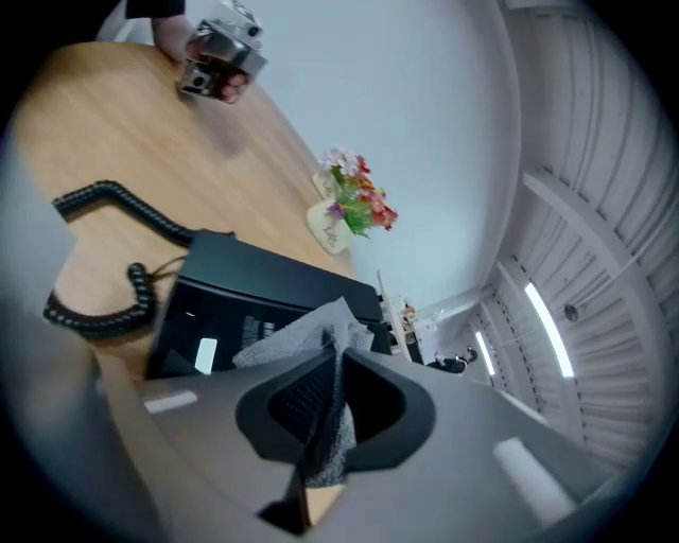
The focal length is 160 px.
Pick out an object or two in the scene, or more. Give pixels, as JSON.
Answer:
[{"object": "grey cloth", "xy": [301, 343]}]

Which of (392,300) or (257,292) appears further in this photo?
(392,300)

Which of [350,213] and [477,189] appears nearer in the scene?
[350,213]

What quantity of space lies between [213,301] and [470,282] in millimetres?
3922

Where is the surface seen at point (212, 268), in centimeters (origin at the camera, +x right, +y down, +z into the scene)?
(-8.1, 0.0, 8.6)

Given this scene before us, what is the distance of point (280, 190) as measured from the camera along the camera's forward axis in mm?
298

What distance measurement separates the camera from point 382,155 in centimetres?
108.2

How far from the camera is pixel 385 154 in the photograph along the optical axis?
1.076m

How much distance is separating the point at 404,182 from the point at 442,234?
3.073 ft

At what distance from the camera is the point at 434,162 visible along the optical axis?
3.712 feet

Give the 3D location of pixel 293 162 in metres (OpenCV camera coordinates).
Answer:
(-0.148, -0.333, 0.435)

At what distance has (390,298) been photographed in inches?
43.87

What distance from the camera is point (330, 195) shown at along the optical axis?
21.62 inches

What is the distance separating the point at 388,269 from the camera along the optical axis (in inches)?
87.85

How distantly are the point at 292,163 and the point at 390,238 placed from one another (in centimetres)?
154.1

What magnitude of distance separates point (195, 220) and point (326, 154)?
1.611 feet

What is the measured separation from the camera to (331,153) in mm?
459
